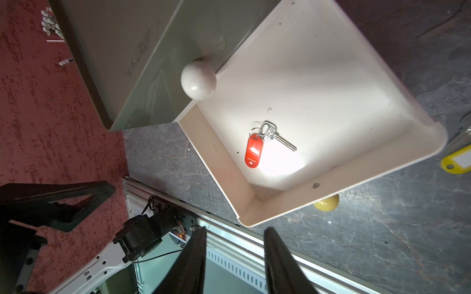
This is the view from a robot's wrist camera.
Q: Which horizontal direction in the image must a gripper holding the red-tagged key at (255, 142) go to deliver it to the yellow knob, right or left?
A: right
Q: Moving sideways at a steady speed, the yellow knob would exit the picture slowest by heading which way, left or right?
A: left
